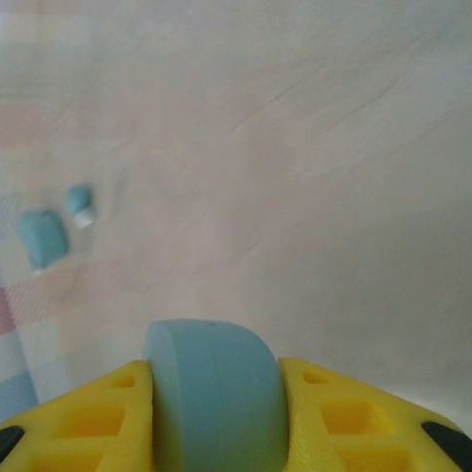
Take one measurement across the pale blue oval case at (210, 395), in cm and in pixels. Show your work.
True span ≈ 2.6 cm
Endpoints: (155, 395), (284, 395)
Apparent span = 284 − 155 = 129 px
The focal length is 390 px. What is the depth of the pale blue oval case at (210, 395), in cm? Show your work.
Depth = focal length × true span / apparent span = 390 × 2.6 / 129 = 7.9 cm
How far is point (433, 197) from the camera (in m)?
0.093
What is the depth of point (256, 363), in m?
0.078
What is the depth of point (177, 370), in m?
0.074
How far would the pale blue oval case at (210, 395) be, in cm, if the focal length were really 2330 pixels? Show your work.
Depth = focal length × true span / apparent span = 2330 × 2.6 / 129 = 47.0 cm
